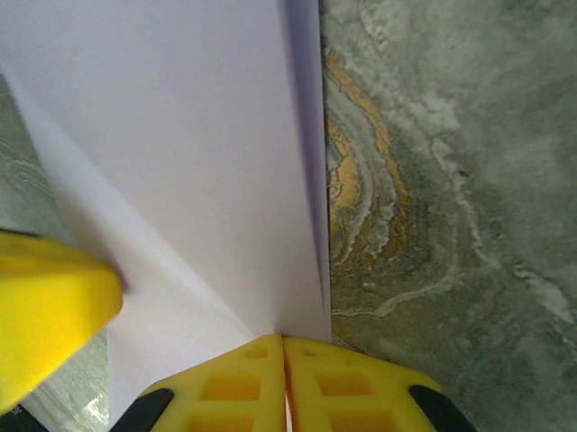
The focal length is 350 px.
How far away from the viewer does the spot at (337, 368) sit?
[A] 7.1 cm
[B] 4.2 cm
A
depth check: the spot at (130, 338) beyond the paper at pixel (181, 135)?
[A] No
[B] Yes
B
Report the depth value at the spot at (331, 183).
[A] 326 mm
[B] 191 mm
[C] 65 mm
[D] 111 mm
C
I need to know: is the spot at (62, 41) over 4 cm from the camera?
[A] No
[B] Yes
B
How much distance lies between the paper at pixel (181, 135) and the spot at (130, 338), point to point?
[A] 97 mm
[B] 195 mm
A
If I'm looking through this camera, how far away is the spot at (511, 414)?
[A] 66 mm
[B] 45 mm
A
